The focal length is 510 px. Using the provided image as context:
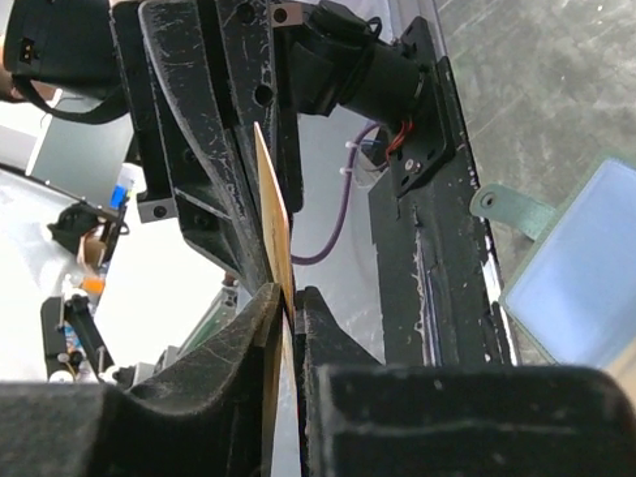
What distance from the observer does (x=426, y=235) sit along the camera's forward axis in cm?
39.4

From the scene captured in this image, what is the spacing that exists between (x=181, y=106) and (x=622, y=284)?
207 millimetres

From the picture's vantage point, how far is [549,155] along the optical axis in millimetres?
310

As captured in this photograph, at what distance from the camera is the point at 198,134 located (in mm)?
188

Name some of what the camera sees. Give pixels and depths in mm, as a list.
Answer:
- pale blue card holder [618,260]: 239 mm

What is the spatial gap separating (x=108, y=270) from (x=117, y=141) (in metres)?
1.895

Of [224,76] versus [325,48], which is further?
[325,48]

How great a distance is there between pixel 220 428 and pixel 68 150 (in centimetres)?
104.4

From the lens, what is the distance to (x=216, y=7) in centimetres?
19.4

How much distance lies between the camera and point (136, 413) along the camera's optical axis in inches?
1.43

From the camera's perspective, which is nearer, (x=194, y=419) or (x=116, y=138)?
(x=194, y=419)

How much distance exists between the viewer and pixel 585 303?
24.7 centimetres

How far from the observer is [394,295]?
0.405m

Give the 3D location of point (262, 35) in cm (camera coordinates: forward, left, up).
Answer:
(19.8, 2.2, 7.9)

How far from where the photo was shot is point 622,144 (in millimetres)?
267

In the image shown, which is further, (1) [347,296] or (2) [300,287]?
(2) [300,287]

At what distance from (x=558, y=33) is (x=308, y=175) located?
0.392m

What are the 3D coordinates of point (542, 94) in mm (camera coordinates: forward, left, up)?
(331, -146, 93)
